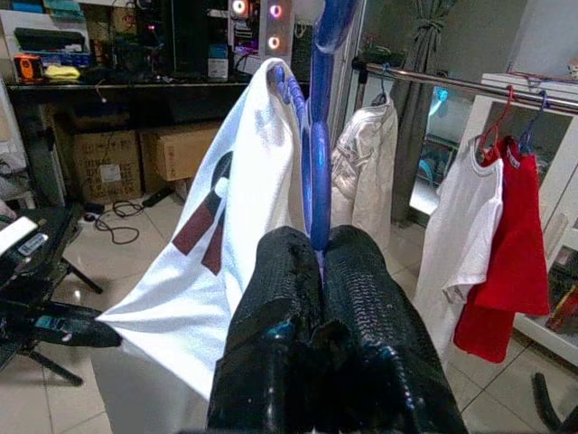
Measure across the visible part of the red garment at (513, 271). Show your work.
Physical span ≈ 36.6 cm
Edge pixels: (493, 362), (537, 169)
Span in the image = sqrt((537 - 493)^2 + (362 - 169)^2) = 198 px
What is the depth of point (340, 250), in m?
0.08
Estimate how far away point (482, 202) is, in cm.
63.1
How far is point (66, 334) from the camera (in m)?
0.30
